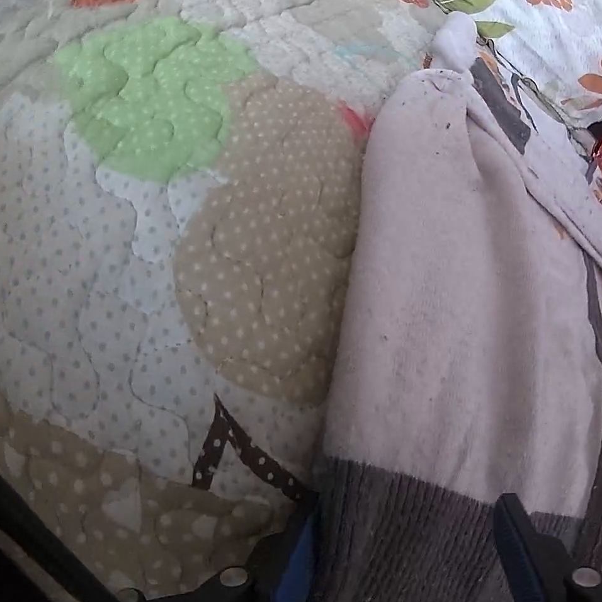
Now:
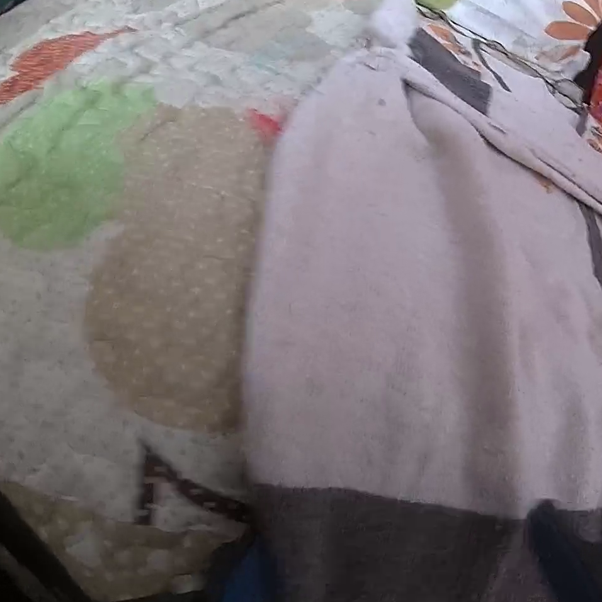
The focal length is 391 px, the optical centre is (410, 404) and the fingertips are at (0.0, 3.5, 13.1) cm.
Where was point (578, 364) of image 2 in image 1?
[575, 394]
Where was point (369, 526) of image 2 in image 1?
[414, 508]
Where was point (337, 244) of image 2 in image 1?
[417, 254]
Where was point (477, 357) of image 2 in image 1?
[507, 376]
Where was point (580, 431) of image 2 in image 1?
[571, 450]
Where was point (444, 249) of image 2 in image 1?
[490, 277]
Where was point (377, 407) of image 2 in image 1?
[434, 405]
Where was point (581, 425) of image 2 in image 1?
[573, 445]
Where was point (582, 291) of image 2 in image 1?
[580, 331]
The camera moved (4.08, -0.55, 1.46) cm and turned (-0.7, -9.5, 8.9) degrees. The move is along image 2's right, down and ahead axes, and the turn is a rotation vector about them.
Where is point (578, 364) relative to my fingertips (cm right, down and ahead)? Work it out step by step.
Match in image 1: (575, 394)
Lens distortion: noticeable, but triangulation still works here
With the camera's turn undone = (575, 394) rotated by (0.7, 9.5, -8.9) degrees = (653, 355)
Disparity in x = 653 − 578 = 75 px
Pixels from centre = 653 − 410 = 243 px
Depth = (focal length × move right − pixels from centre × move ahead) / disparity = (391 × 4.08 − 243 × 1.46) / 75 = (1595.28 − 354.78) / 75 = 1240.5 / 75 = 16.5 cm
Right of the camera ≈ 7.6 cm
Down from the camera ≈ -1.8 cm
From the fingertips = (right, down, depth) − fingertips = (7.6, -1.8, 16.5) − (0.0, 3.5, 13.1) = (7.6, -5.3, 3.4) cm
Is that point where the fingertips would close? no
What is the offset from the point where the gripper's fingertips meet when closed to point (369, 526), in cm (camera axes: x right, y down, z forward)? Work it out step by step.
Match in image 1: (414, 508)
Lens distortion: small
With the camera's turn undone = (414, 508) rotated by (0.7, 9.5, -8.9) degrees = (495, 498)
Disparity in x = 495 − 369 = 126 px
Pixels from centre = 495 − 410 = 85 px
Depth = (focal length × move right − pixels from centre × move ahead) / disparity = (391 × 4.08 − 85 × 1.46) / 126 = (1595.28 − 124.1) / 126 = 1471.18 / 126 = 11.7 cm
Right of the camera ≈ -1.3 cm
Down from the camera ≈ 3.8 cm
From the fingertips = (right, down, depth) − fingertips = (-1.3, 3.8, 11.7) − (0.0, 3.5, 13.1) = (-1.3, 0.3, -1.4) cm
Is that point where the fingertips would close? yes
